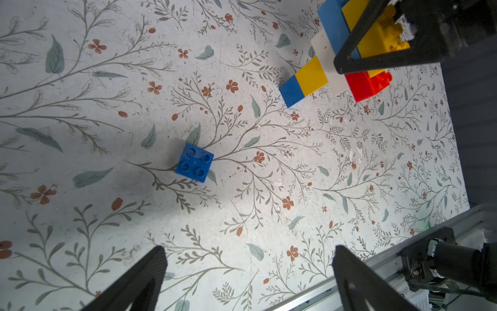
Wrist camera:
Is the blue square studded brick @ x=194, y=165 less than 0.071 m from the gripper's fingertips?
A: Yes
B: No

B: No

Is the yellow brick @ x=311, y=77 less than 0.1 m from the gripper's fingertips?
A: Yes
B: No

B: No

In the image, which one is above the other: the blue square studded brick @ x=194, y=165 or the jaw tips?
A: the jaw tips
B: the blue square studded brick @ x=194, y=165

B: the blue square studded brick @ x=194, y=165

